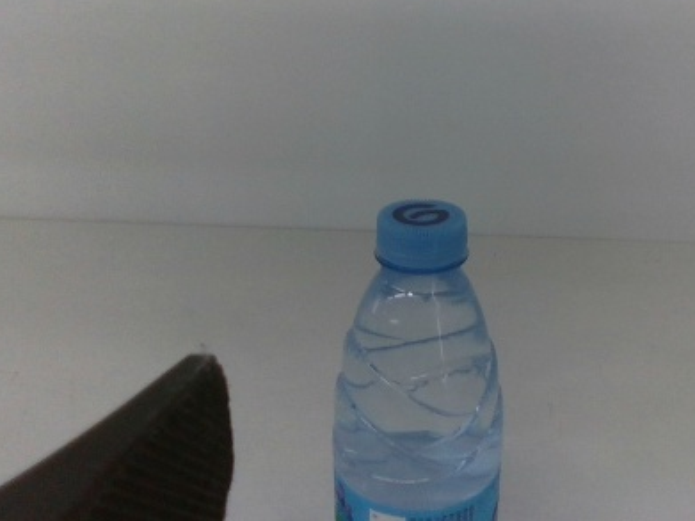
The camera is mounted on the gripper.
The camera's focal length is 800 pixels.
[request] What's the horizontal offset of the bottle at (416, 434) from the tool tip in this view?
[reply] left by 13 millimeters
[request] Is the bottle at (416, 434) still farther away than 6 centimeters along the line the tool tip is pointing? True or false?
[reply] true
